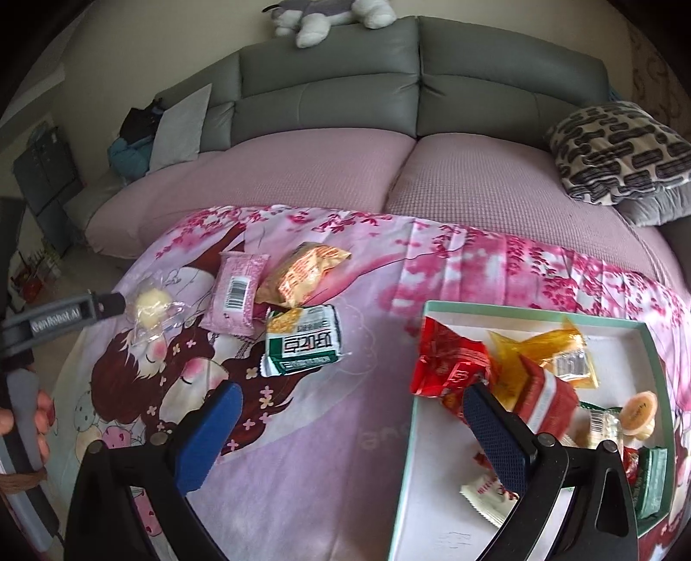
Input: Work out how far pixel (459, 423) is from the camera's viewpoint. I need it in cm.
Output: 17.6 cm.
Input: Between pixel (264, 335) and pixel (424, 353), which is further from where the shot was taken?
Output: Pixel (264, 335).
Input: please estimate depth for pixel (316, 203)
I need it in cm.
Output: 43.2 cm.
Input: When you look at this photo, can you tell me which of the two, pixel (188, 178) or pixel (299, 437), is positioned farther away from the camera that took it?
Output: Pixel (188, 178).
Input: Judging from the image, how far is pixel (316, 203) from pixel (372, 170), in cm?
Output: 17.8 cm.
